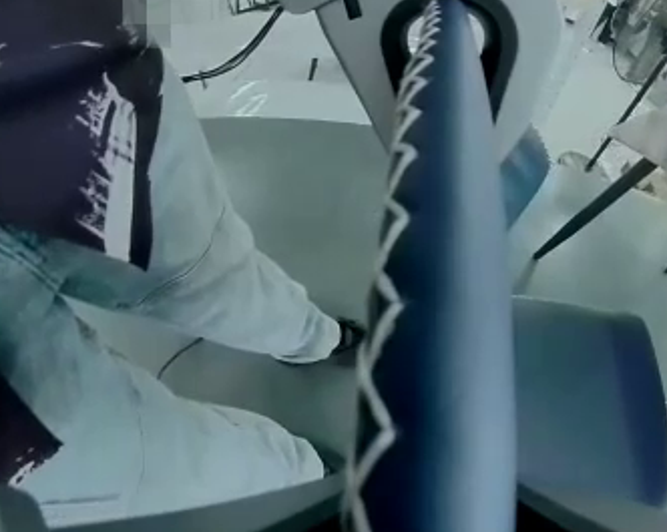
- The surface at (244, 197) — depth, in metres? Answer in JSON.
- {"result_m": 1.25}
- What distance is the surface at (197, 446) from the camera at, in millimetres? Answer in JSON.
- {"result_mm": 352}
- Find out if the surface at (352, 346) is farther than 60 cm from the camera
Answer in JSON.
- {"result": true}
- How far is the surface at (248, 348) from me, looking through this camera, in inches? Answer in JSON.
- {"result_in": 25}
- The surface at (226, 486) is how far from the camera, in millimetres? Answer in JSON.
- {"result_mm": 387}
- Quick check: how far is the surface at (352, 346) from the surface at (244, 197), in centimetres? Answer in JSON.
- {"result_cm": 77}
